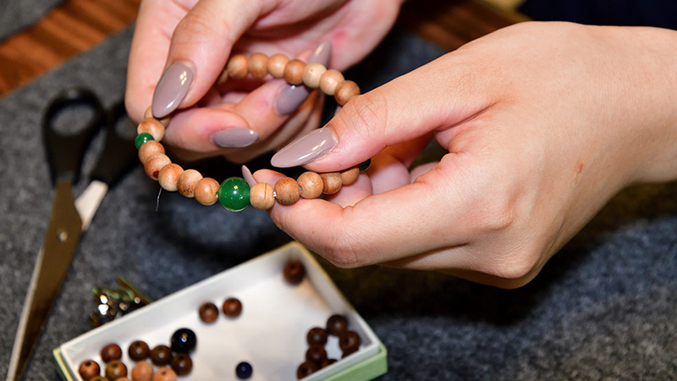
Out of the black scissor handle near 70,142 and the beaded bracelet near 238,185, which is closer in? That's the beaded bracelet.
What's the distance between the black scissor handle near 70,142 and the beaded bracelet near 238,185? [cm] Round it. Around 11 centimetres.
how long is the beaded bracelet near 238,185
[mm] I make the beaded bracelet near 238,185 about 65 millimetres.
